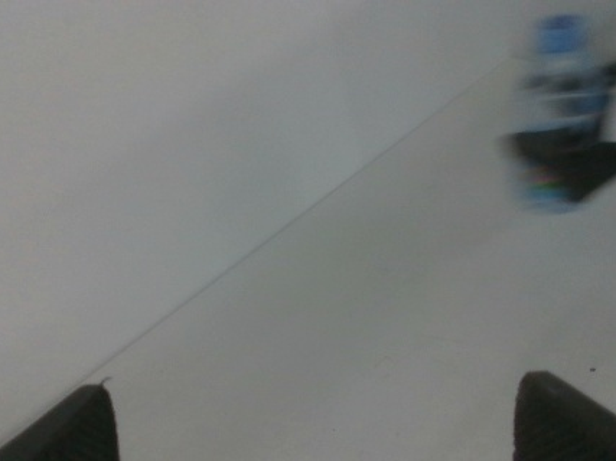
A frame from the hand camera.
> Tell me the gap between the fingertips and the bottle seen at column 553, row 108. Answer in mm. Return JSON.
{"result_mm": 427}
